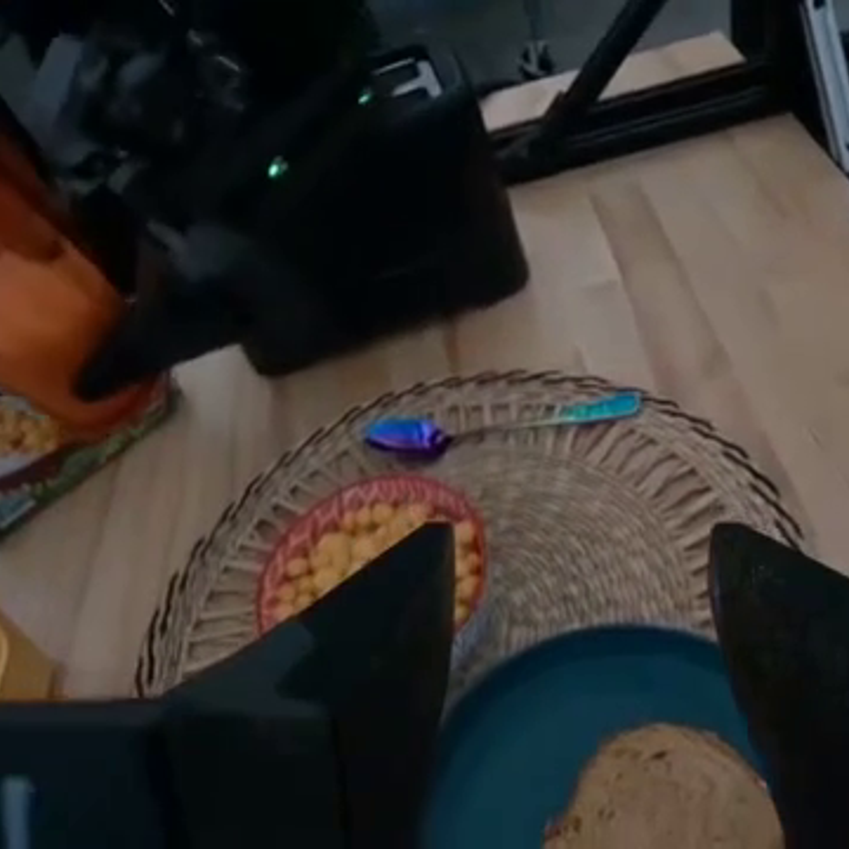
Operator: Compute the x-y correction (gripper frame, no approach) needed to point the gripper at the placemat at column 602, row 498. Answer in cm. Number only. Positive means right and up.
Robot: [3.3, -13.4]
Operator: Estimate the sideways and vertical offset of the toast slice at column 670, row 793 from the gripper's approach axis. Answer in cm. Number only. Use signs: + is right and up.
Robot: [5.1, -20.0]
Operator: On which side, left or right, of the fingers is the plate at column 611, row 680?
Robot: right
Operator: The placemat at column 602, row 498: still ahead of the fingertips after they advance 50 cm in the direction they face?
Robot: No.
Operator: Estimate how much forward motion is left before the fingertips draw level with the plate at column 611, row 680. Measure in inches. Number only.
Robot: 8.0
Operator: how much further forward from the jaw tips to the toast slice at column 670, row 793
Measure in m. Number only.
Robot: 0.156
